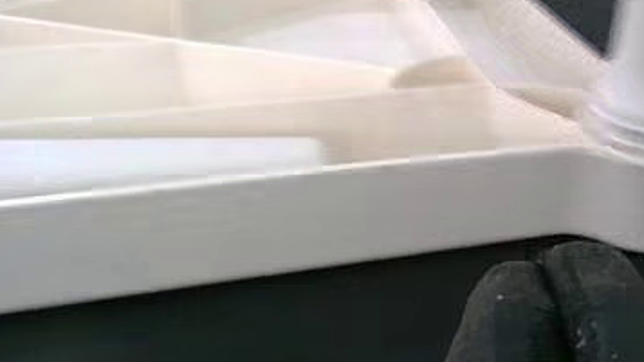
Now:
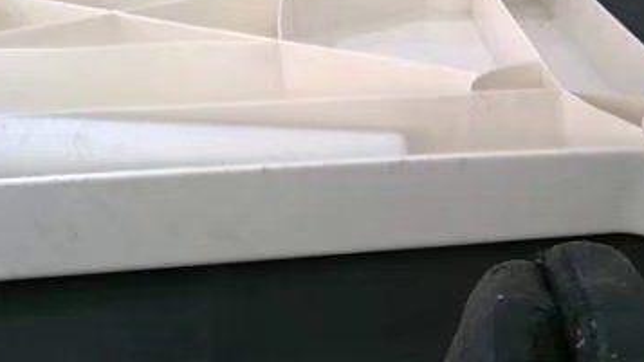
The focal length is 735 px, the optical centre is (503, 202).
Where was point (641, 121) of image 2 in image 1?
[575, 115]
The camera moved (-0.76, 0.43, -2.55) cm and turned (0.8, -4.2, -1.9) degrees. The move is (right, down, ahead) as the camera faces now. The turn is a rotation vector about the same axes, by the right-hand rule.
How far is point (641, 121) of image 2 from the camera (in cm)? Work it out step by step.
Same point in image 1: (575, 115)
Lens distortion: small
With the camera's turn undone = (575, 115) rotated by (-0.8, 4.2, 1.9) degrees = (632, 128)
Shift in x = 632 - 641 = -9 px, too small to triangulate
Depth ≈ 27.3 cm
